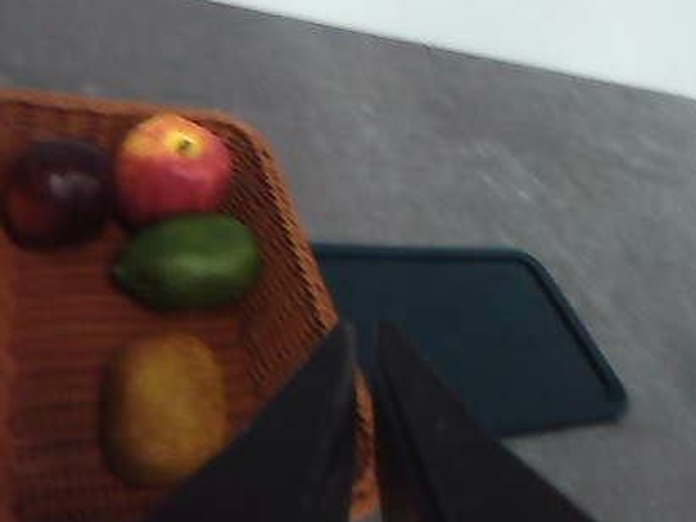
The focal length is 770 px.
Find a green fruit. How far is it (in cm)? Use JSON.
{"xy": [187, 261], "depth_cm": 42.9}
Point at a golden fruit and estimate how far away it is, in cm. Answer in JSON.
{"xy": [163, 409], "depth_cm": 35.3}
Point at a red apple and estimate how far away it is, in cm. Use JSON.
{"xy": [170, 166], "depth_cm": 45.7}
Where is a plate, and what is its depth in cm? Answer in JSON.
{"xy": [463, 329], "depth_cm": 55.9}
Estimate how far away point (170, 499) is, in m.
0.076
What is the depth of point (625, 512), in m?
0.493
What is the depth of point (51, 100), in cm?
47.9
